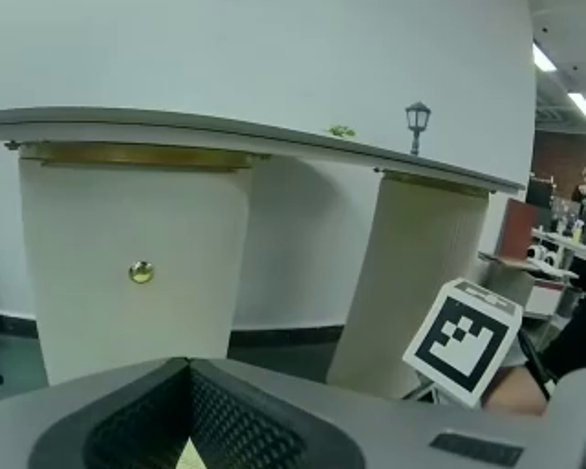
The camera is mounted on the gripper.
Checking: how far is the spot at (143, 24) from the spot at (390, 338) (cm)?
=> 111.8 cm.
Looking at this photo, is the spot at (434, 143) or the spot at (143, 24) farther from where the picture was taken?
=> The spot at (434, 143).
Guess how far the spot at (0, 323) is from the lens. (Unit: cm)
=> 60.4 cm.
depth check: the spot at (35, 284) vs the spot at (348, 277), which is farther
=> The spot at (348, 277).
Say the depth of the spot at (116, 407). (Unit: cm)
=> 5.9 cm.
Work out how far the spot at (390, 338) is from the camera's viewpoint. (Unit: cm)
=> 74.9 cm.
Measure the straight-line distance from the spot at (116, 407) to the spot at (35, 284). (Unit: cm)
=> 36.7 cm.
